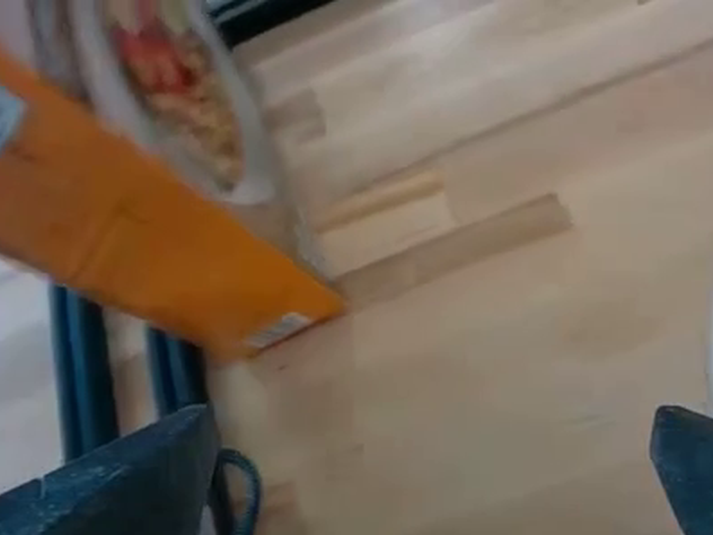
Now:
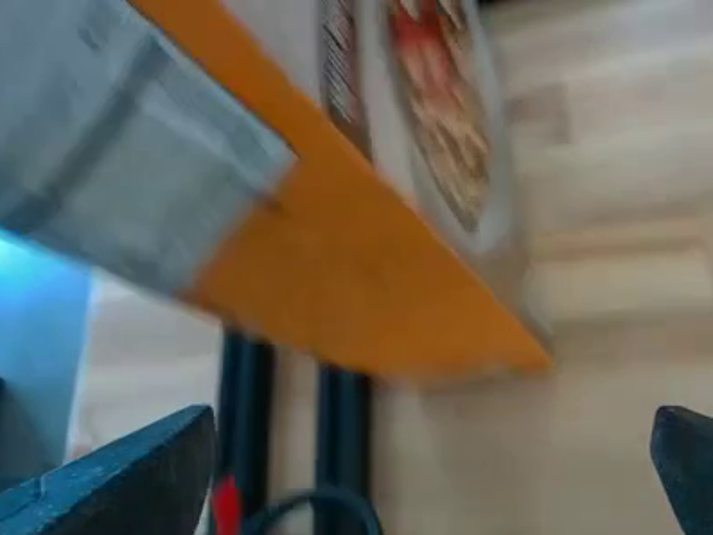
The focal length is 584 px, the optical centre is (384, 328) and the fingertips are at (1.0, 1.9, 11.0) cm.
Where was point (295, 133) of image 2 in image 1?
[17, 86]
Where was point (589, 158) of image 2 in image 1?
[343, 143]
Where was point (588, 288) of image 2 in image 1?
[360, 243]
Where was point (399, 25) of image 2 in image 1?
[122, 39]
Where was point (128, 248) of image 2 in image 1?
out of view
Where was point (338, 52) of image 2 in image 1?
[55, 46]
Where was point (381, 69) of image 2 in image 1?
[106, 66]
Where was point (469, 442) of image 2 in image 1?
[294, 390]
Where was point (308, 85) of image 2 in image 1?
[27, 52]
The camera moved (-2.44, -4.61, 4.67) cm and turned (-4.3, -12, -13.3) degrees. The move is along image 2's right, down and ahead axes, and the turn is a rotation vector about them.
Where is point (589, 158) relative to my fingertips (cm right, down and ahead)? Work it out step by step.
In image 1: (343, 143)
Lens distortion: small
With the camera's turn undone = (343, 143) rotated by (4.3, 12, 13.3) degrees = (517, 100)
Parallax in x = 517 - 589 = -72 px
Pixels from centre = 517 - 384 = 133 px
Depth = (focal length · move right - pixels from centre · move ahead) / parallax = (584 · (-2.44) - 133 · 4.67) / (-72) = (-1424.96 - 621.11) / (-72) = -2046.07 / (-72) = 28.4 cm
Right of the camera = (x - centre x) · depth / focal length = (589 - 384) · 28.4 / 584 = 10.0 cm
Down from the camera = (y - centre y) · depth / focal length = (158 - 328) · 28.4 / 584 = -8.3 cm
From the fingertips = (right, down, depth) - fingertips = (10.0, -8.3, 28.4) - (1.0, 1.9, 11.0) = (9.0, -10.2, 17.4) cm
Between the fingers? no
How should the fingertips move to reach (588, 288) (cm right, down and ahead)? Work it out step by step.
In image 1: (360, 243)
Lens distortion: small
With the camera's turn undone = (360, 243) rotated by (4.3, 12, 13.3) degrees = (509, 207)
Parallax in y = 207 - 288 = -81 px
Pixels from centre = 207 - 328 = -121 px
Depth = (focal length · move down - pixels from centre · move ahead) / parallax = (584 · (-4.61) - (-121) · 4.67) / (-81) = (-2692.24 - (-565.07)) / (-81) = -2127.17 / (-81) = 26.3 cm
Right of the camera = (x - centre x) · depth / focal length = (588 - 384) · 26.3 / 584 = 9.2 cm
Down from the camera = (y - centre y) · depth / focal length = (288 - 328) · 26.3 / 584 = -1.8 cm
From the fingertips = (right, down, depth) - fingertips = (9.2, -1.8, 26.3) - (1.0, 1.9, 11.0) = (8.2, -3.7, 15.3) cm
Between the fingers? no
